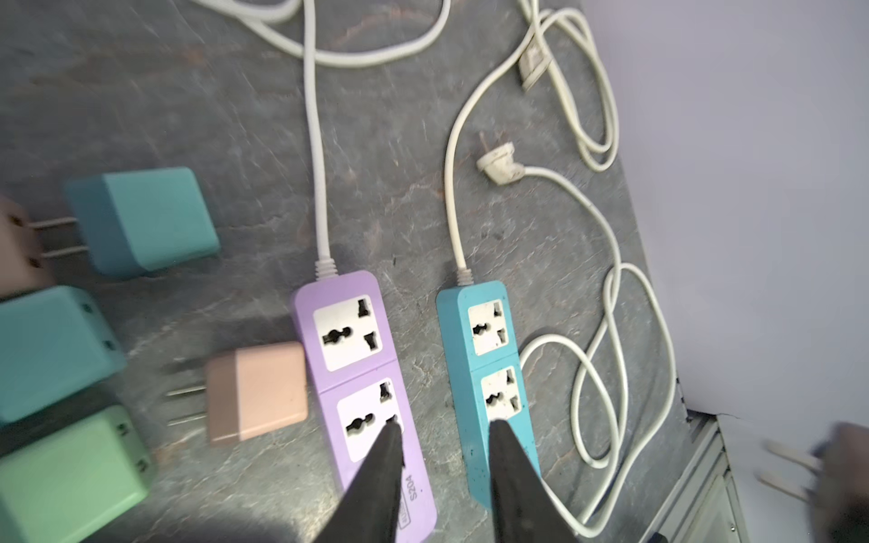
how much further forward from the jaw tips to the peach plug
Roughly is fine.
Answer:
about 5 cm
Looking at the image, is the peach plug situated on the gripper's left or right?
Answer:
left
